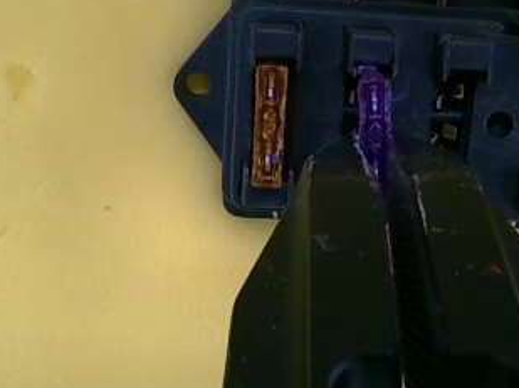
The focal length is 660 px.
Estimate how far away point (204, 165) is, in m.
0.13
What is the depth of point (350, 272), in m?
0.06
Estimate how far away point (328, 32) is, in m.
0.11
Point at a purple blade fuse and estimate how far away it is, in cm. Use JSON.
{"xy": [373, 84], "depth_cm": 10.8}
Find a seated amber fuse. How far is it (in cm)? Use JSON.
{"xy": [272, 76], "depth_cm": 10.7}
